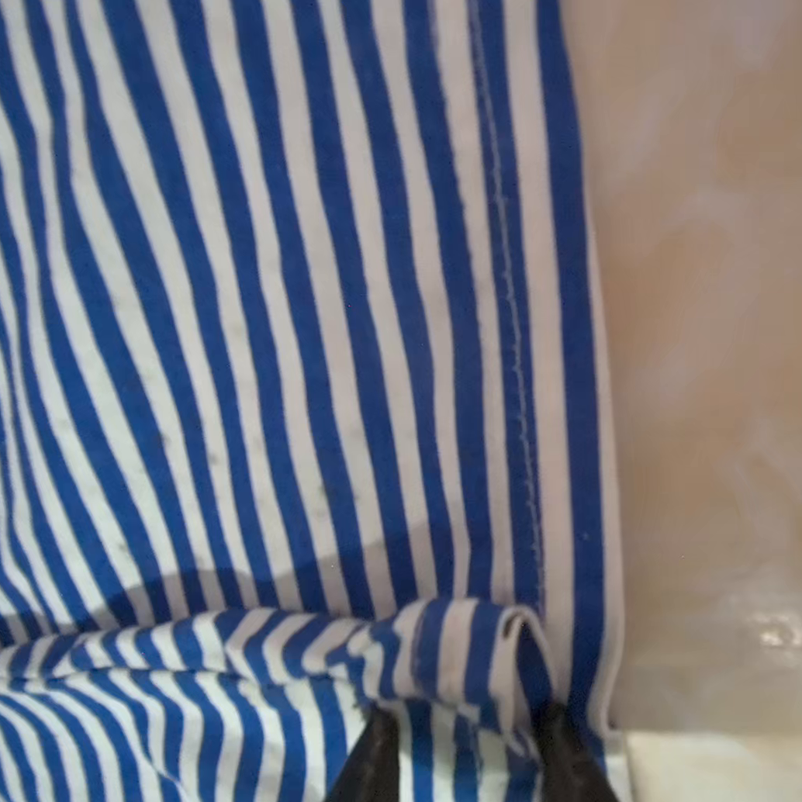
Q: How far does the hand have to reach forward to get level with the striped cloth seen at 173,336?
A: around 28 millimetres
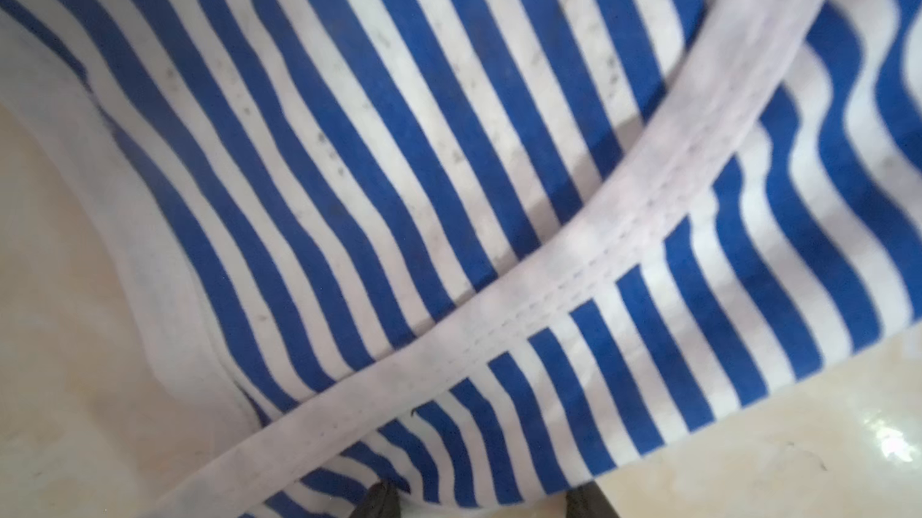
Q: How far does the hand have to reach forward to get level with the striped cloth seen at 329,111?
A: around 12 millimetres
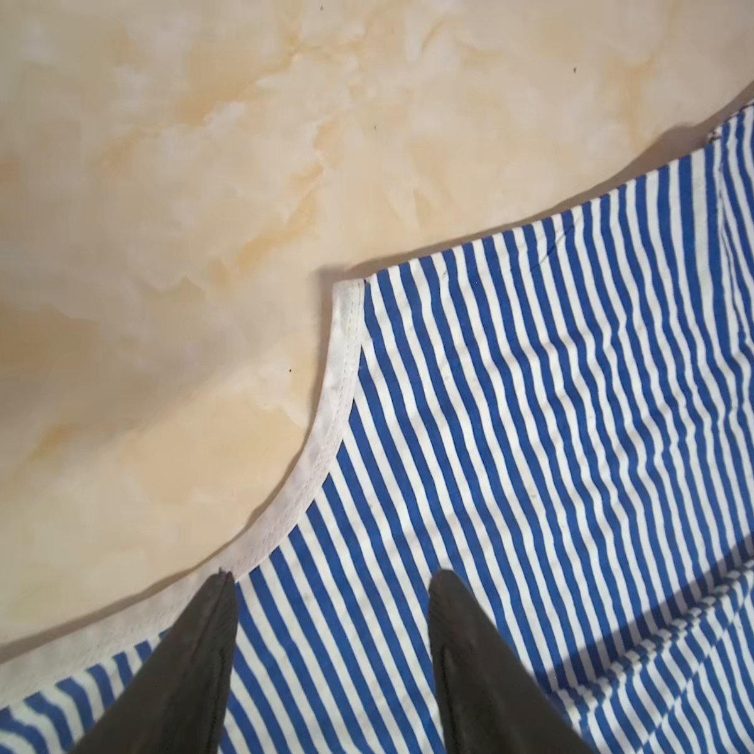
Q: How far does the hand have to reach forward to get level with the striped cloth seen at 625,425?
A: around 100 millimetres
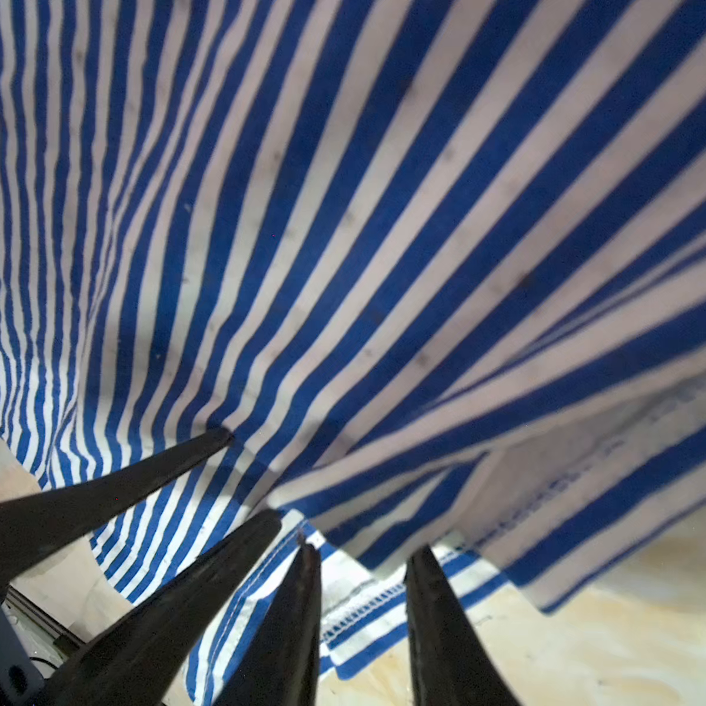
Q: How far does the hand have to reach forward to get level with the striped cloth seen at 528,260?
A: around 5 millimetres
